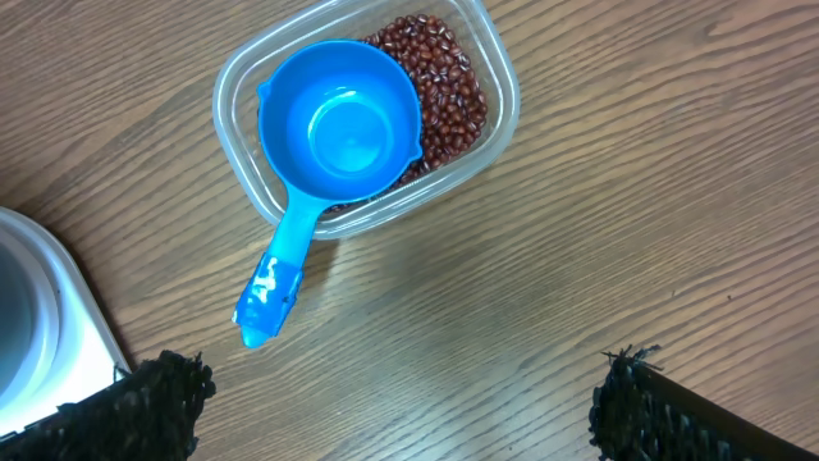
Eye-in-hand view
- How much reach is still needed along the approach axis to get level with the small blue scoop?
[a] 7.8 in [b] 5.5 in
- a
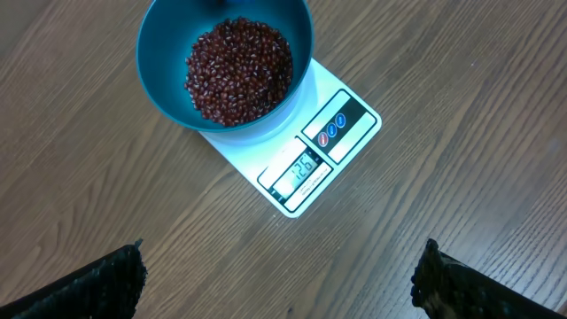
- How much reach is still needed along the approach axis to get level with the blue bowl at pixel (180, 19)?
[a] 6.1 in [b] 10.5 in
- b
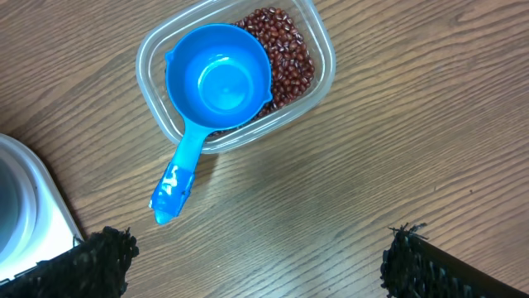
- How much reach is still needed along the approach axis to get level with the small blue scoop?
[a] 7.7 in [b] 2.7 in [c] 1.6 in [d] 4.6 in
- a
